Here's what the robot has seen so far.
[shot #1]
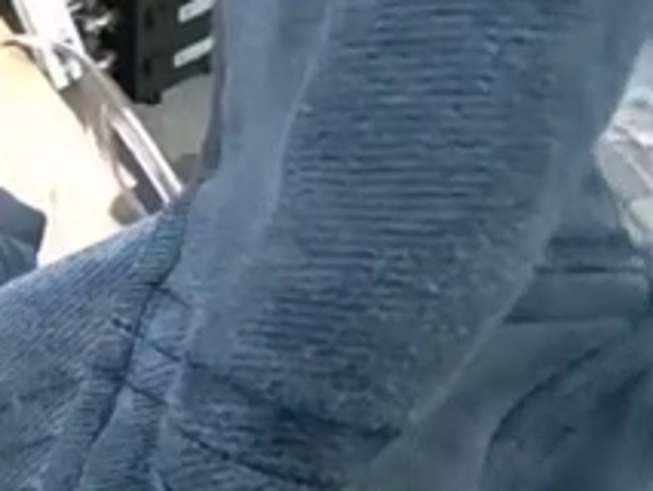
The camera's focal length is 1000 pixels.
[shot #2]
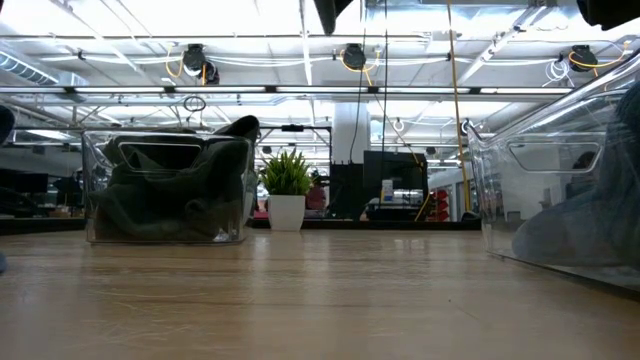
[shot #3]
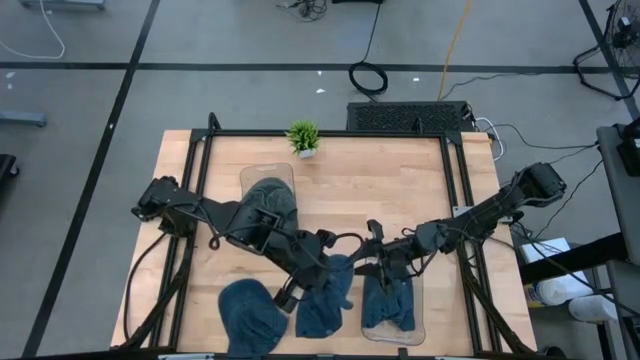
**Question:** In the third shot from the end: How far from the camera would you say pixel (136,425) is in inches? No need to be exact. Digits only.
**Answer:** 5

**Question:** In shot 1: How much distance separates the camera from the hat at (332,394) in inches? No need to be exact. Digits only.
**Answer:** 4

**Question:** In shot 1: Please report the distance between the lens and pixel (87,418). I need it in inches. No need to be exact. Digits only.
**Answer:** 5

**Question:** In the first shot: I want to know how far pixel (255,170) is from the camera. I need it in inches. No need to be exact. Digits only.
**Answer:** 4

